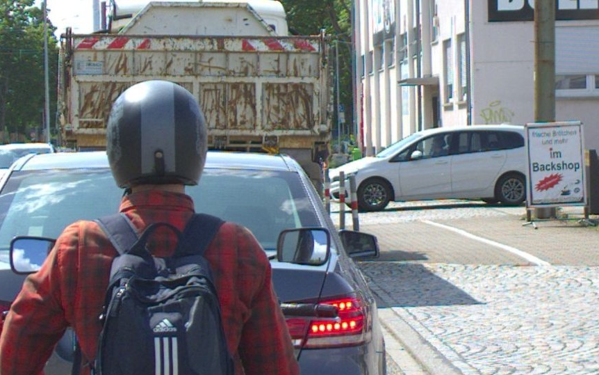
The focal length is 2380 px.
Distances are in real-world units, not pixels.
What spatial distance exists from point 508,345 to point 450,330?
1.68 m

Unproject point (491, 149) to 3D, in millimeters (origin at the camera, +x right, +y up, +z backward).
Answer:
(3792, 737, -47141)

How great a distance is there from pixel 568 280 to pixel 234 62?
4012 millimetres

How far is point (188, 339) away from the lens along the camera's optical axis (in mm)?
5199

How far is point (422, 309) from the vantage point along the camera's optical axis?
2062cm

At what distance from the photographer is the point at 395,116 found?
77255mm

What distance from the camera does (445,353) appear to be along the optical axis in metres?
16.7

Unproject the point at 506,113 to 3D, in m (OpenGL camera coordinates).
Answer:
(4.36, 1.56, -50.31)

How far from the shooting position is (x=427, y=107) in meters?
68.7

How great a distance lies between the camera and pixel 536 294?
72.1 feet

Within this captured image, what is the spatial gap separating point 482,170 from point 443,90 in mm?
13275

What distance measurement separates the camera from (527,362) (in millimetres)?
15770

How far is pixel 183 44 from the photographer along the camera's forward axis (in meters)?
22.1

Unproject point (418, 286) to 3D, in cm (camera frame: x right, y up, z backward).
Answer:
(116, -96, -2324)

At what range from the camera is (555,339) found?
679 inches

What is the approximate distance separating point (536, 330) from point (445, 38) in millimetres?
42470

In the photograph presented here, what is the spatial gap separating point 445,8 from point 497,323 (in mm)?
41673
